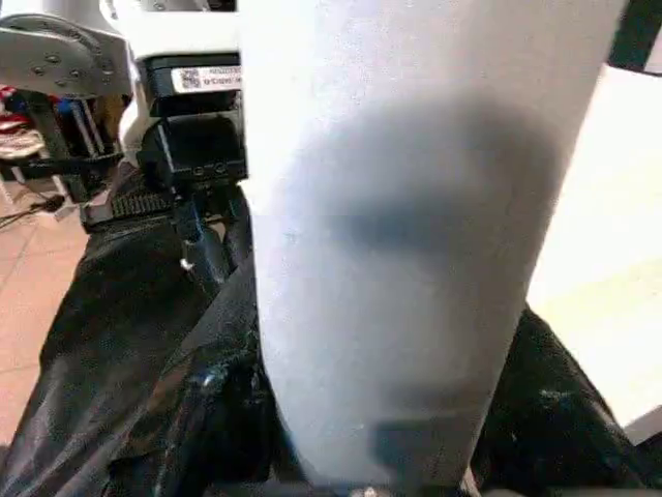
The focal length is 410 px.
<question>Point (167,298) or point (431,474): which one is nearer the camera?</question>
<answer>Going with point (431,474).</answer>
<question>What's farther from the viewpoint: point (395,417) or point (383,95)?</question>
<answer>That would be point (395,417).</answer>
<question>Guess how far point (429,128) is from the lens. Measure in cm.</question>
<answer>Estimated at 4.5 cm.</answer>
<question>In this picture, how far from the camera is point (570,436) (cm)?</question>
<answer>About 6.2 cm.</answer>
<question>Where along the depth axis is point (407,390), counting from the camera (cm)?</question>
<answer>It's about 6.4 cm away.</answer>
